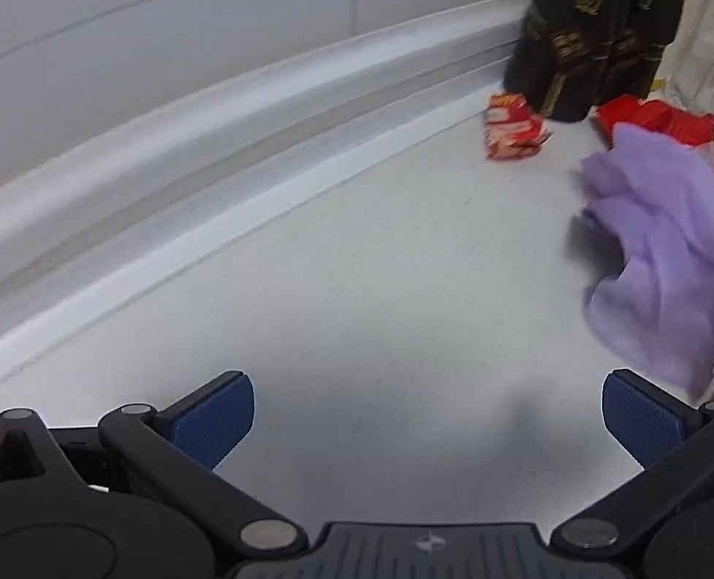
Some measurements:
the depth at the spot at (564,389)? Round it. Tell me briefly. The camera sees the spot at (564,389) at a depth of 20 cm.
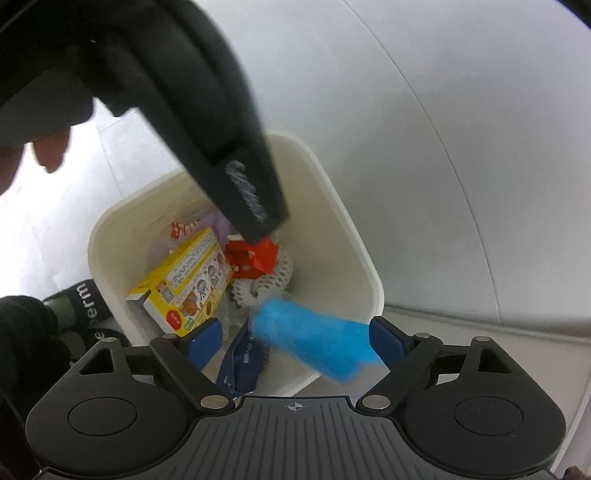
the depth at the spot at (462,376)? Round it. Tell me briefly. The camera sees the spot at (462,376) at a depth of 6 cm.
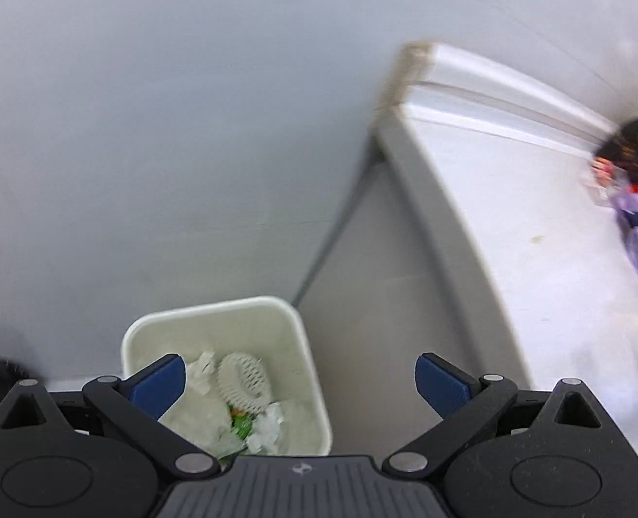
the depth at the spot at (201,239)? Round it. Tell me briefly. The camera sees the spot at (201,239) at a depth of 36 cm.
